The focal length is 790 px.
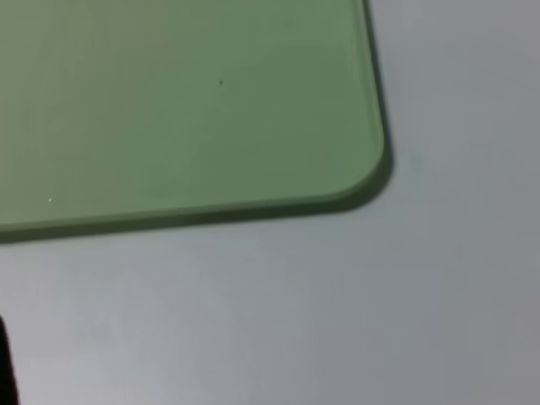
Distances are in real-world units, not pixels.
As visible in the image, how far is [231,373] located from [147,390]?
0.038 m

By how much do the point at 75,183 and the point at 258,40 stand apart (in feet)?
0.437

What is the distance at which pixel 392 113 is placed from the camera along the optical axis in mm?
427

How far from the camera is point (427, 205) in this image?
1.300 ft

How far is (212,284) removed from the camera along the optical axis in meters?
0.385

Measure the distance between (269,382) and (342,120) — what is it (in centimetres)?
14.7

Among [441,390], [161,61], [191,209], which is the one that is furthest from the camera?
[161,61]

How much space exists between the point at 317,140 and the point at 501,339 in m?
0.138

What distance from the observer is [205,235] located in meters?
0.399

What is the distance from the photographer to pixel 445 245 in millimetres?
384

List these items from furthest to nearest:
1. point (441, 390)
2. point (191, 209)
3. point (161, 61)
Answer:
point (161, 61) → point (191, 209) → point (441, 390)

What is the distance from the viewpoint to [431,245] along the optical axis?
1.263 ft

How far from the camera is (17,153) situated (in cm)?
43.1

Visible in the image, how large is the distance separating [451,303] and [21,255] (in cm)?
21.2

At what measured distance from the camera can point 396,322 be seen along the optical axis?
36.7cm

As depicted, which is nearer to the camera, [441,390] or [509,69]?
[441,390]

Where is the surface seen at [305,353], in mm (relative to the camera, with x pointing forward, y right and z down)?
(364, 16, 69)

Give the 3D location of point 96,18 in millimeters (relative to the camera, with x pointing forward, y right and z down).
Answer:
(478, -105, -111)

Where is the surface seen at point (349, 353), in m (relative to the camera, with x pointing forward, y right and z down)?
(0.362, 0.036, 0.068)

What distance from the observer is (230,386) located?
0.359m

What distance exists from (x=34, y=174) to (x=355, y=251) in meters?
0.174

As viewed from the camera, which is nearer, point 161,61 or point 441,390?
point 441,390
